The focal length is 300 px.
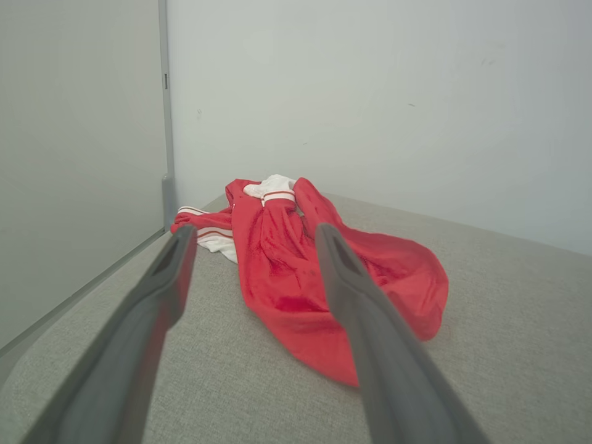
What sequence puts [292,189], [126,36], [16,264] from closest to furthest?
[292,189] → [16,264] → [126,36]

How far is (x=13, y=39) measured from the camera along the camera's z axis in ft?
1.328

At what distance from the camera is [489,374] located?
10.30 inches

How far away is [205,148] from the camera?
81.9 cm

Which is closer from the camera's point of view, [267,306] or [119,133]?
[267,306]

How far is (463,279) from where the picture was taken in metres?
0.366

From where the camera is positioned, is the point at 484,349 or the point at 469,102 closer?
the point at 484,349

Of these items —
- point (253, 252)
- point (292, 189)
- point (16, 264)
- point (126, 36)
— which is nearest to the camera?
point (253, 252)

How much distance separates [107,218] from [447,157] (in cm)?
78.5

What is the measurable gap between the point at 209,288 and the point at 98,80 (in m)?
0.544

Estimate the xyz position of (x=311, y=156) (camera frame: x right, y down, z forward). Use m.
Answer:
(0.035, -0.159, 0.732)

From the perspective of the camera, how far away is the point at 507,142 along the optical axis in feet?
1.983

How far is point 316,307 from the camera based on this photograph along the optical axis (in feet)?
0.908

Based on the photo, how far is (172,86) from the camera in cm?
76.9

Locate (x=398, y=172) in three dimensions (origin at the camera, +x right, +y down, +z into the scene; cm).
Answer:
(22.4, -11.0, 68.7)

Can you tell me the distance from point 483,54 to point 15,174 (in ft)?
2.838

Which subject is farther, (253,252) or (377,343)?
(253,252)

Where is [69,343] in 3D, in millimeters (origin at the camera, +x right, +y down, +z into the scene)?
(-209, 113, 256)

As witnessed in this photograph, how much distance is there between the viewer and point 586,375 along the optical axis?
26.8 centimetres

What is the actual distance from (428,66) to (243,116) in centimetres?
41.9

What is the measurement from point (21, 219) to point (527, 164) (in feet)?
3.164

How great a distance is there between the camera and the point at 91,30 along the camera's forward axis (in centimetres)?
52.3

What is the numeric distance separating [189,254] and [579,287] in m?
0.475
